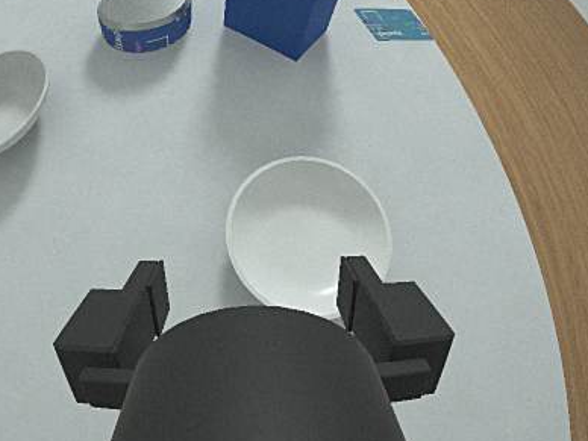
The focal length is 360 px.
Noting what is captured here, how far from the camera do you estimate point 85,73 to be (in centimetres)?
26.0

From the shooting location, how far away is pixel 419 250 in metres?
0.27

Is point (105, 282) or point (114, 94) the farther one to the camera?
point (114, 94)

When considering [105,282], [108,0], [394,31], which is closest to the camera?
[105,282]

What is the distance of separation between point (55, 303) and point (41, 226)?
0.06 metres

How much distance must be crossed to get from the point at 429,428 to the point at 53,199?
1.041 feet

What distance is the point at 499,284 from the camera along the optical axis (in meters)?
0.28

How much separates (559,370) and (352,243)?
0.815 ft

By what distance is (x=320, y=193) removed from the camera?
257 mm

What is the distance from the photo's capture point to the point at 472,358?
24.7cm

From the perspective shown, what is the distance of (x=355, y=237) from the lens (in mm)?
252

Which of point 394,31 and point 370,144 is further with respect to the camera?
point 394,31

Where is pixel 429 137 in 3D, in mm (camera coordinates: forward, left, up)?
(310, -124, 76)

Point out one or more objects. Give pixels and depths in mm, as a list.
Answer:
- card [393,25]: 362 mm
- bowl [303,232]: 246 mm
- can [144,14]: 251 mm

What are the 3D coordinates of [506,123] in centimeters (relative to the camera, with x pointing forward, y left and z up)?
(159.7, -108.6, 50.1)

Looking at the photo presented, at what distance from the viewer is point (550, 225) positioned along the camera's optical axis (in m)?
1.44

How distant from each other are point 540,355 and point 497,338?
6.1 cm

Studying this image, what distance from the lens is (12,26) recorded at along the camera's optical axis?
26.5 centimetres
